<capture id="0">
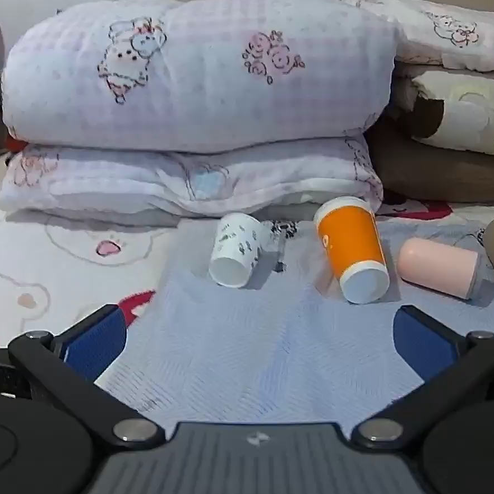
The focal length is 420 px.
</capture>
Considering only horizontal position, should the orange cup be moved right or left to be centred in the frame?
Left
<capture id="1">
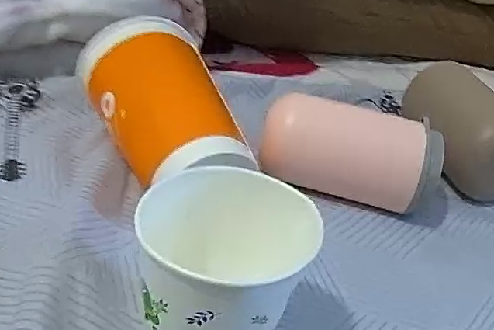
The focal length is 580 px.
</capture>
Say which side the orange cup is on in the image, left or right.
Left
